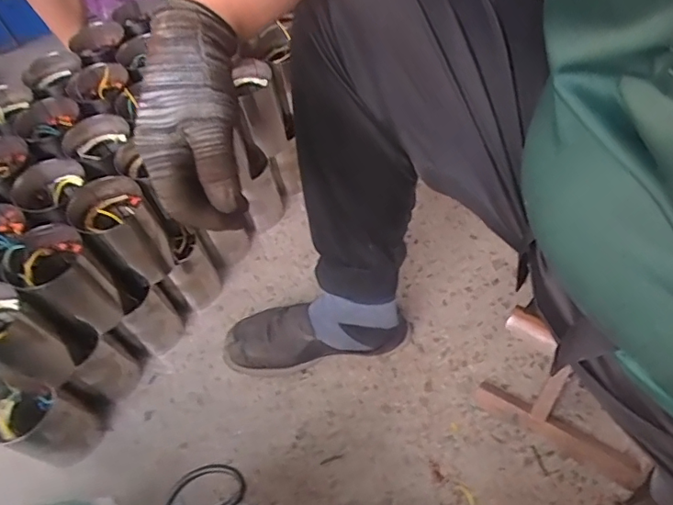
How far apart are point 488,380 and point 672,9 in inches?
23.61

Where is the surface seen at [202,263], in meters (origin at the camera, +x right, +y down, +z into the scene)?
(-0.205, 0.016, 0.815)

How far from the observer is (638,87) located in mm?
264

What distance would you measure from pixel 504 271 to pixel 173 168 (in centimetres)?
61.1

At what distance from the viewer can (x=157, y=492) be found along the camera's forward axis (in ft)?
2.357

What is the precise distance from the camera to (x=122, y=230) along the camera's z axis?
661mm

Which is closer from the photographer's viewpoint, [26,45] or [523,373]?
[523,373]

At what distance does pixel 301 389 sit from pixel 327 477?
0.130 metres

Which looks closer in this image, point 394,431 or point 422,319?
point 394,431

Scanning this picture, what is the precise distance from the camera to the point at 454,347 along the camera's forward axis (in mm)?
782

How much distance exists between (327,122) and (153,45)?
0.209 meters

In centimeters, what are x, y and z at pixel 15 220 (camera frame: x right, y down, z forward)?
(-43.0, -4.3, 72.9)

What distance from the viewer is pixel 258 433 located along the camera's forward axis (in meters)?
0.749

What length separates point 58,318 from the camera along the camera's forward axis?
665 millimetres

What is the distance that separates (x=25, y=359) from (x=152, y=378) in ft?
0.667

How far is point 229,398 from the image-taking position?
2.581 ft

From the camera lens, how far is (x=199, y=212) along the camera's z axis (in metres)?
0.403

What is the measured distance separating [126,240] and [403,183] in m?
0.363

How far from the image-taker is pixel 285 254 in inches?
35.98

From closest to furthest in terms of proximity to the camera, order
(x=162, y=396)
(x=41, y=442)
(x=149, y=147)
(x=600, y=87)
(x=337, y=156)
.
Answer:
1. (x=600, y=87)
2. (x=149, y=147)
3. (x=337, y=156)
4. (x=41, y=442)
5. (x=162, y=396)

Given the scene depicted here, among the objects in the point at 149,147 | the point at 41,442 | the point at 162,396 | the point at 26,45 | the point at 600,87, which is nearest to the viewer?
the point at 600,87

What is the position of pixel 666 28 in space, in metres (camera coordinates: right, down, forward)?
(0.154, -0.105, 0.231)

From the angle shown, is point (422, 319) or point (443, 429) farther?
point (422, 319)
